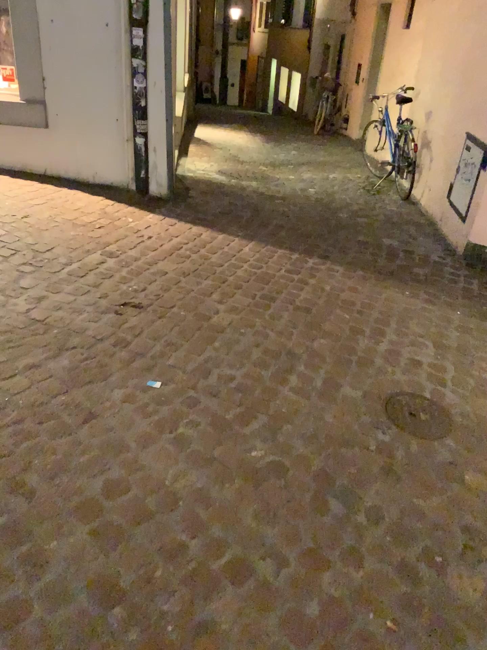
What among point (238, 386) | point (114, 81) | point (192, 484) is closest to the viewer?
point (192, 484)

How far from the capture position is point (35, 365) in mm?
2193

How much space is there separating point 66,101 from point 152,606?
3776 millimetres

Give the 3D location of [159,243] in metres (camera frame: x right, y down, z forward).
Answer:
(-0.54, -0.48, 3.50)

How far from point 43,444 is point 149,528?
498mm

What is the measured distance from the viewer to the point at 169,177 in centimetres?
449

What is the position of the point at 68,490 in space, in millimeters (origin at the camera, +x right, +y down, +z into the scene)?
(-529, 523, 1633)

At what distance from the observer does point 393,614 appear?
1.44m

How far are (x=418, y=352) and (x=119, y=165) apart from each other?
2818 millimetres

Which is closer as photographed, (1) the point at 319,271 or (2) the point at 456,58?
(1) the point at 319,271

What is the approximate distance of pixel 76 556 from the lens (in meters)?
1.44

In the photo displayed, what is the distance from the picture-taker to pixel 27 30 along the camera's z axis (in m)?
3.88

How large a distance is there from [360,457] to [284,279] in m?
1.49

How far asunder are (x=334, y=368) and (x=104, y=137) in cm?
280

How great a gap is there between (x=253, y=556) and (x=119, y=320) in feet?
4.63

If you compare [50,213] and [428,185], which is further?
[428,185]

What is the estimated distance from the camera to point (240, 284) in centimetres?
313

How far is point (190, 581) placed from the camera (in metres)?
1.43

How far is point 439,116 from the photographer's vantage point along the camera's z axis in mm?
4668

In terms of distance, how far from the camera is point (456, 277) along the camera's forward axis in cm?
358

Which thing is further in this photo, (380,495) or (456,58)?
(456,58)

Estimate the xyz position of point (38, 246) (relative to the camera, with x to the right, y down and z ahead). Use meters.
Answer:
(-1.22, -0.43, 3.21)

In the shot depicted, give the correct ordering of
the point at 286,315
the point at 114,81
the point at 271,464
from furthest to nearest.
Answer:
the point at 114,81 > the point at 286,315 > the point at 271,464
